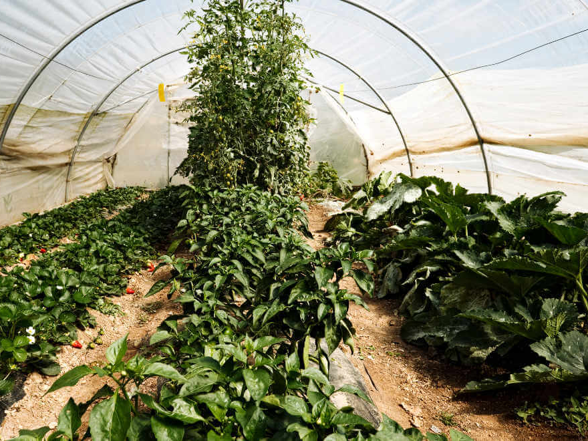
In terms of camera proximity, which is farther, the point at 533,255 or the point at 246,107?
the point at 246,107

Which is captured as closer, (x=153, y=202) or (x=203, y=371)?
(x=203, y=371)

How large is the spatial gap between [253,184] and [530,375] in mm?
3536

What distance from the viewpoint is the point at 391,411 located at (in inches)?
99.3

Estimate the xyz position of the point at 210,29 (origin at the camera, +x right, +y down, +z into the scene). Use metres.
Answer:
(-1.01, -2.27, 4.88)

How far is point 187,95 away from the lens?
9.89m

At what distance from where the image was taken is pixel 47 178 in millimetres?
7341

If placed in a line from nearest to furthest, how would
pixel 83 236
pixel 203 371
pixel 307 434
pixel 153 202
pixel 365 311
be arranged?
pixel 307 434, pixel 203 371, pixel 365 311, pixel 83 236, pixel 153 202

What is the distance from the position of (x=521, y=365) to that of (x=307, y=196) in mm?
6231

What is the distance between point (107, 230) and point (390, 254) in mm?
3441

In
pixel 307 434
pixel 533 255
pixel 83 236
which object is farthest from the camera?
pixel 83 236

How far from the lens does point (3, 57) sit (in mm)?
4301

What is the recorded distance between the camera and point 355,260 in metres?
2.43

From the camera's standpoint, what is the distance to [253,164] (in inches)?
211

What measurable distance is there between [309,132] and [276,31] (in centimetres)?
442

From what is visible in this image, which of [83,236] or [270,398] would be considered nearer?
[270,398]

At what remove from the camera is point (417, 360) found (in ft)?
10.4

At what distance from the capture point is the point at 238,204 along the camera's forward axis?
433cm

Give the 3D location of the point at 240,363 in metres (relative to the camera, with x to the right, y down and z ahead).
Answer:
(-0.23, 0.61, 1.76)

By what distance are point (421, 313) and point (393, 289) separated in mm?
524

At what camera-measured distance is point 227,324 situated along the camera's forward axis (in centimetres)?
225

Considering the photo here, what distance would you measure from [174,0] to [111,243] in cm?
370

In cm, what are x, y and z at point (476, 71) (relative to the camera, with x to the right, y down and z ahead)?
(218, -181, 537)
